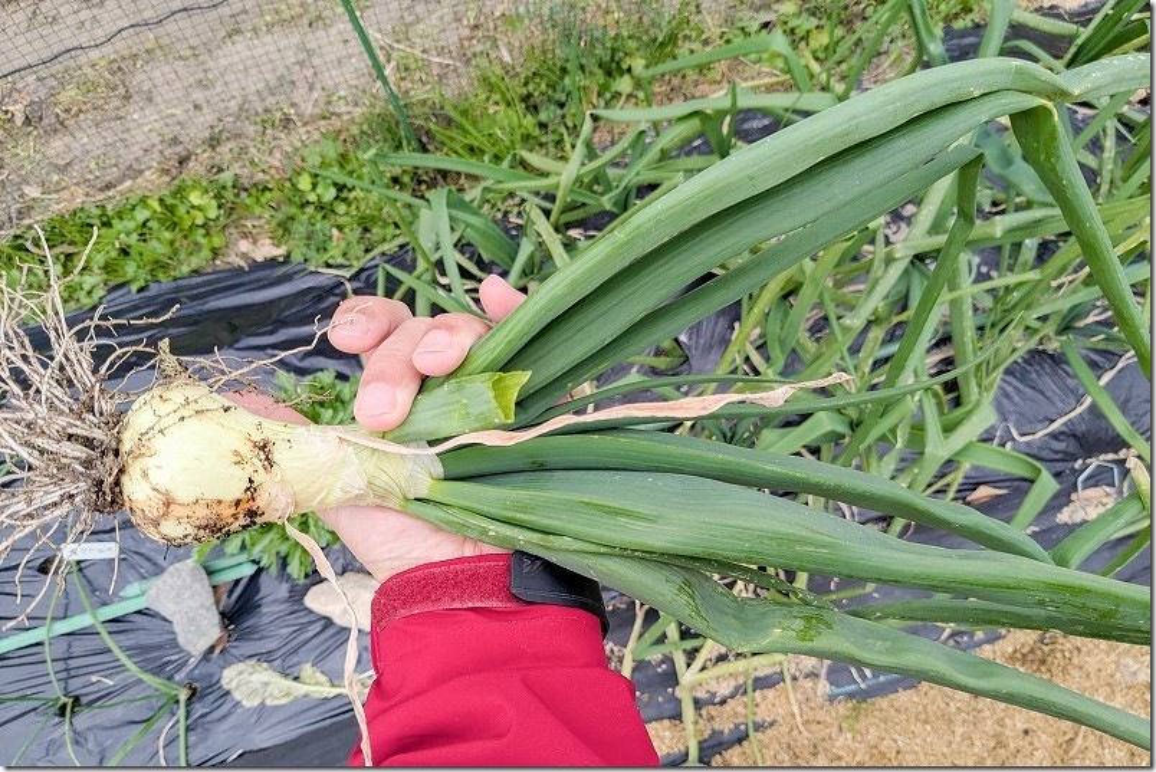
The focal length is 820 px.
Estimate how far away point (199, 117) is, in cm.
61.5
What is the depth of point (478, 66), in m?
0.623
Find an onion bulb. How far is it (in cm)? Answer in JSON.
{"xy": [246, 467], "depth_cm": 31.6}
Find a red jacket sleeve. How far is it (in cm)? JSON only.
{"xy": [493, 676], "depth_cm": 30.5}
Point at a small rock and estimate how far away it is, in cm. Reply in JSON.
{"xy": [187, 605], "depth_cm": 51.9}
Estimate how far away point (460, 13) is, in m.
0.624
